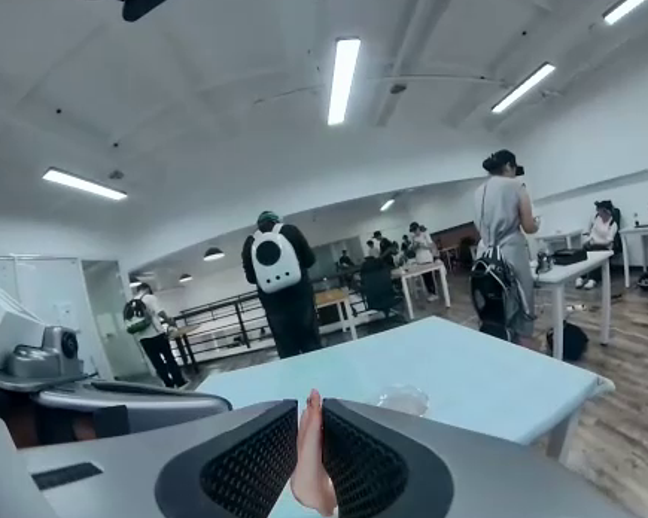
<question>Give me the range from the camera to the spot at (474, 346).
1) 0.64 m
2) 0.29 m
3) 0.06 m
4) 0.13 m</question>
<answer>1</answer>
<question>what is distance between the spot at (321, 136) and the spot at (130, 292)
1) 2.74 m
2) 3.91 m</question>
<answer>2</answer>
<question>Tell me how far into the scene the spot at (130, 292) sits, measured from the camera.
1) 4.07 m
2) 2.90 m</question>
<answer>2</answer>
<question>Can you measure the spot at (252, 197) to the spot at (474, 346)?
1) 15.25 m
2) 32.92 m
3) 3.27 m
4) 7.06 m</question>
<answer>3</answer>
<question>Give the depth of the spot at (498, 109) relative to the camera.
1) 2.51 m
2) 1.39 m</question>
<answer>1</answer>
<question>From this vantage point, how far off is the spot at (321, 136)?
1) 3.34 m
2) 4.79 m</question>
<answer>1</answer>
